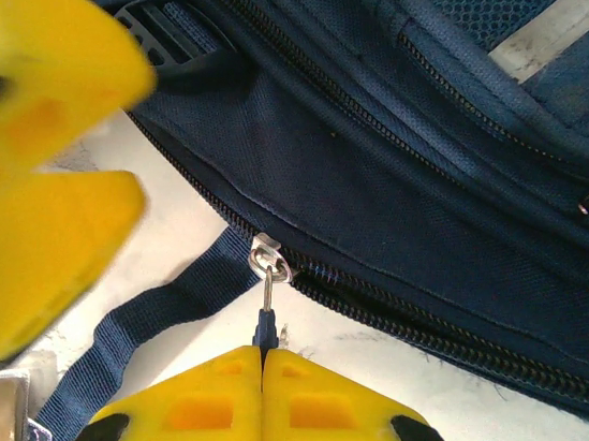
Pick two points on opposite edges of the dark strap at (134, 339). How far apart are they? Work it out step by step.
Actual span ≈ 11.3 cm
Endpoints: (41, 423), (241, 246)
Span in the image = √((241 - 41)² + (423 - 246)²) = 267 px
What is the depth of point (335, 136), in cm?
14.9
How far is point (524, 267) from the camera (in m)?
0.136
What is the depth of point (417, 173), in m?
0.141
